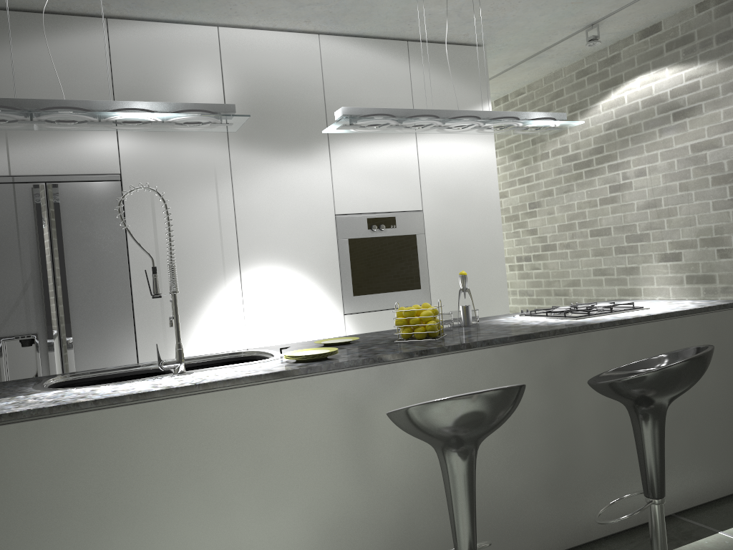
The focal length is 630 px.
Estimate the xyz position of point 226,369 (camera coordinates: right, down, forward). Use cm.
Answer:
(-54, 36, 243)

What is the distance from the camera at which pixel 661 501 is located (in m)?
2.34

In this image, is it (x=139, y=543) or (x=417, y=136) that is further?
(x=417, y=136)

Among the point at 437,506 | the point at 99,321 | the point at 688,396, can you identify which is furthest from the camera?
the point at 99,321

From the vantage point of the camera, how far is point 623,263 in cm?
532

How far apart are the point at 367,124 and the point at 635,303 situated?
75.0 inches

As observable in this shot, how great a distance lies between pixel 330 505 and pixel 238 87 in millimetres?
2868

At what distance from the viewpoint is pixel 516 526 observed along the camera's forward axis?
267 centimetres

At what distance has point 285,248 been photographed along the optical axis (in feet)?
14.0

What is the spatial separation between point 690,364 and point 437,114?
1.79 m

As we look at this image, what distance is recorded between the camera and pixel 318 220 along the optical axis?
4370 millimetres

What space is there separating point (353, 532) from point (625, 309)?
1814 mm

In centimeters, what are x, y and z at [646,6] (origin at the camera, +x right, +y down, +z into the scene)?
(198, -190, 450)

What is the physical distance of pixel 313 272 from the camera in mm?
4344

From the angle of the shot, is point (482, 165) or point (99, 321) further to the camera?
point (482, 165)

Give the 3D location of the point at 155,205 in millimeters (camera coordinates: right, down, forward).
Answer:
(-1307, -428, 3935)

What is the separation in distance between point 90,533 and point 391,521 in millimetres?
1068

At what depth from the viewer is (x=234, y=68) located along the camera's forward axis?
417 centimetres

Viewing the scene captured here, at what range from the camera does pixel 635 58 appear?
5.04 meters

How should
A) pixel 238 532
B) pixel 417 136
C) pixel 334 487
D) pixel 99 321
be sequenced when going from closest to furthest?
pixel 238 532 < pixel 334 487 < pixel 99 321 < pixel 417 136

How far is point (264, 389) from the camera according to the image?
2.25 metres

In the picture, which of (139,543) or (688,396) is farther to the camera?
(688,396)

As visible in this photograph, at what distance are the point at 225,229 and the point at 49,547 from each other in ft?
7.98
